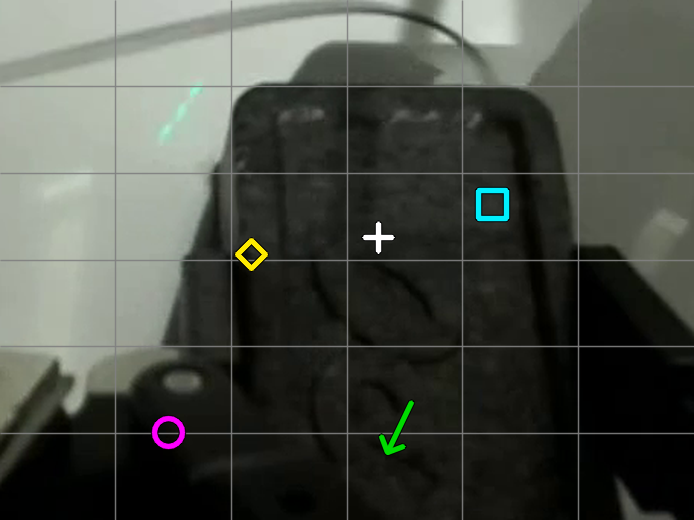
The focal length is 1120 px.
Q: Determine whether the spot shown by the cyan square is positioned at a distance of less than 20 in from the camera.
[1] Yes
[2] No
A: [1] Yes
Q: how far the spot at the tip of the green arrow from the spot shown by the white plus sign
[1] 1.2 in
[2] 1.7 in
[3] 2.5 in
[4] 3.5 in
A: [1] 1.2 in
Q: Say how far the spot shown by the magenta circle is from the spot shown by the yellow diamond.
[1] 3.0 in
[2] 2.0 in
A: [2] 2.0 in
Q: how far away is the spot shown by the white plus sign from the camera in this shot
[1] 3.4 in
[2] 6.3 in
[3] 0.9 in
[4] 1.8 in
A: [2] 6.3 in
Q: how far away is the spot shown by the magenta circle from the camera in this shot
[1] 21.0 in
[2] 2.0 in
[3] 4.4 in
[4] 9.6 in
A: [3] 4.4 in
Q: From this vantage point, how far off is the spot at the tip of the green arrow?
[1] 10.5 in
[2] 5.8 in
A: [2] 5.8 in
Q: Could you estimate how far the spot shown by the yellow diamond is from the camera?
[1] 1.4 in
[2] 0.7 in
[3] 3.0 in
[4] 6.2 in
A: [4] 6.2 in
